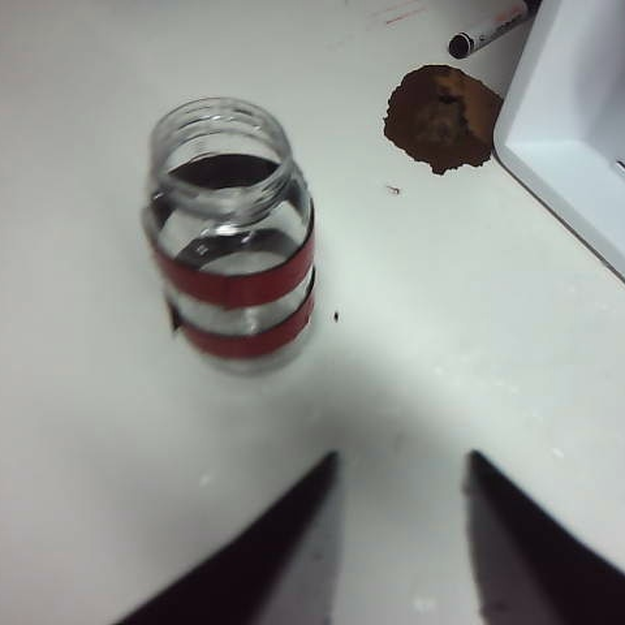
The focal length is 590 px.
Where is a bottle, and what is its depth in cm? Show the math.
Pixel: (228, 215)
Edge pixels: (155, 256), (313, 209)
Size in pixels = sqrt((313 - 155)^2 + (256 - 209)^2) = 165 px
True size ≈ 5.9 cm
Depth = focal length * true size / size in pixels = 590 * 5.9 / 165 = 21.1 cm
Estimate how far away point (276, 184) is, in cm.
20.0
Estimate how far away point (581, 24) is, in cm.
30.9
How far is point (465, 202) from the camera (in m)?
0.372
